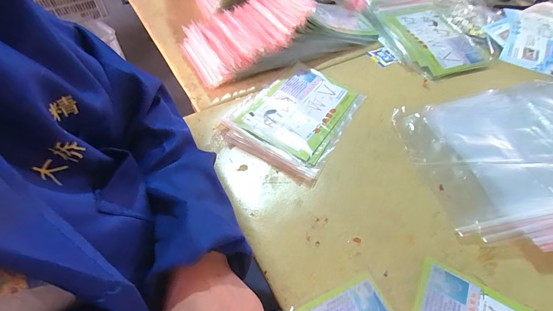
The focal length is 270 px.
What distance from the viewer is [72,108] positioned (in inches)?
7.86

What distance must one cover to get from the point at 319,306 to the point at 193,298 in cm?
14.6

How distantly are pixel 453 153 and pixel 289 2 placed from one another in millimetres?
407

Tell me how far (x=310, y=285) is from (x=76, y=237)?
9.42 inches

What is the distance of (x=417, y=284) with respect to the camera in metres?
0.320

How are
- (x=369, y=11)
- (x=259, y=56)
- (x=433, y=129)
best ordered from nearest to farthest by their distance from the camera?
(x=433, y=129)
(x=259, y=56)
(x=369, y=11)

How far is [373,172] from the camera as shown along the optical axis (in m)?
0.418

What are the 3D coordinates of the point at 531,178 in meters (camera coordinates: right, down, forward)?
(0.370, 0.033, 0.397)

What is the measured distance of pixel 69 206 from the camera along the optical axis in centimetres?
18.2

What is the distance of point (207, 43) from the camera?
0.540 meters

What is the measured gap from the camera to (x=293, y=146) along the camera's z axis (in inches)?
16.90

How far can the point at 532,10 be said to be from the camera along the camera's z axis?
0.689 m

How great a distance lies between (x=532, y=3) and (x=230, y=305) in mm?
1004

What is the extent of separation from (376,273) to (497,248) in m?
0.165

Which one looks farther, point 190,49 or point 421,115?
point 190,49

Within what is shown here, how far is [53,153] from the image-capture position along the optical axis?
0.187 m

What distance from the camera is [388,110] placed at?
49.1 cm

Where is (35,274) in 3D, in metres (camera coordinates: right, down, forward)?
(-0.132, 0.065, 0.150)

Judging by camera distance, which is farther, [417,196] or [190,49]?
[190,49]

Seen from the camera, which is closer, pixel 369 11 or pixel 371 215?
pixel 371 215

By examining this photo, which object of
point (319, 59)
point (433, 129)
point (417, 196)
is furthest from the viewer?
point (319, 59)

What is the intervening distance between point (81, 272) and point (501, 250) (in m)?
0.444

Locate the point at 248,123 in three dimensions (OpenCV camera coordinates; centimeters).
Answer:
(-4.7, -5.4, 45.8)
